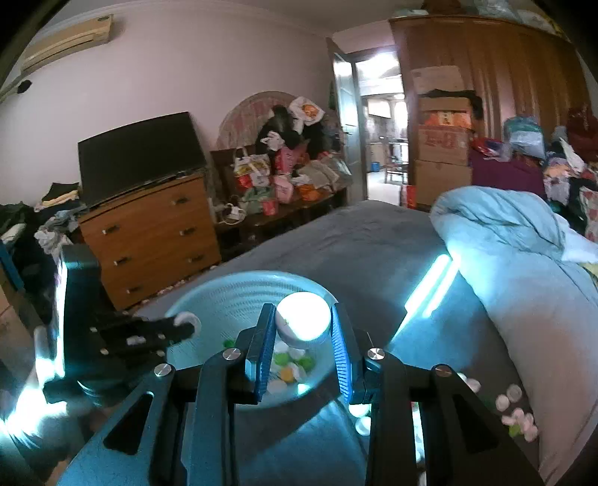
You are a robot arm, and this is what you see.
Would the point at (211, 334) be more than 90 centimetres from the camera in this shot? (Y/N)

N

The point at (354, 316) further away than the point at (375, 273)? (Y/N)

N

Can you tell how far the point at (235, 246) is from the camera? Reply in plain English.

The range from the camera to the point at (235, 246) is 156.4 centimetres.

